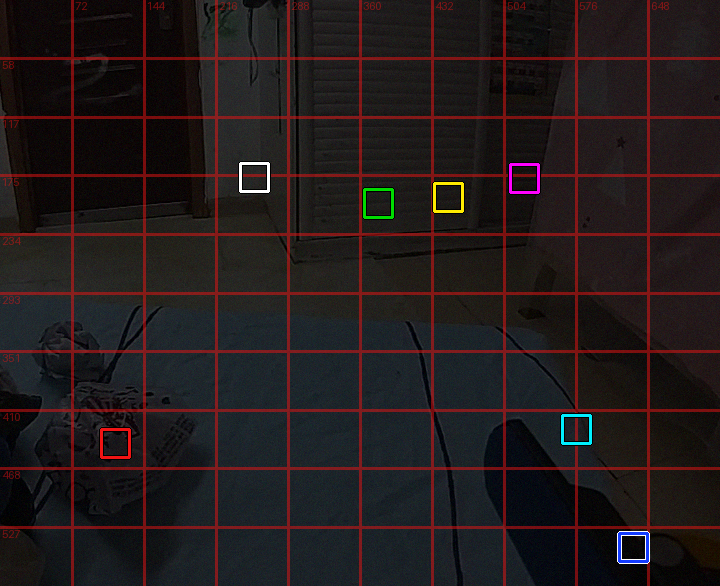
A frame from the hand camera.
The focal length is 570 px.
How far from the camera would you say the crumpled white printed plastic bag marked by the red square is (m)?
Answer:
It's roughly 0.19 m from the lens.
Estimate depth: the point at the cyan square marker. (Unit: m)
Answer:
Somewhere near 0.26 m.
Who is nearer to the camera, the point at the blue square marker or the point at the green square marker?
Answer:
Should be the point at the blue square marker.
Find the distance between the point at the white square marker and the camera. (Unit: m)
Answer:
2.60 m.
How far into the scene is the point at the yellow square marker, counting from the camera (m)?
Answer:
Approximately 2.28 m.
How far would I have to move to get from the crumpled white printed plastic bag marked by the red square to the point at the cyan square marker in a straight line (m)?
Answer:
Somewhere around 0.21 m.
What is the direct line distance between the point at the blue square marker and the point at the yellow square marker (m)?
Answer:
The distance is about 2.27 m.
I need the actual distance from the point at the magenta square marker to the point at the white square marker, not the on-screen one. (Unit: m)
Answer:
It's about 1.23 m.
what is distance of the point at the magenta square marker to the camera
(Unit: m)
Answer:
Its depth is about 2.39 m.
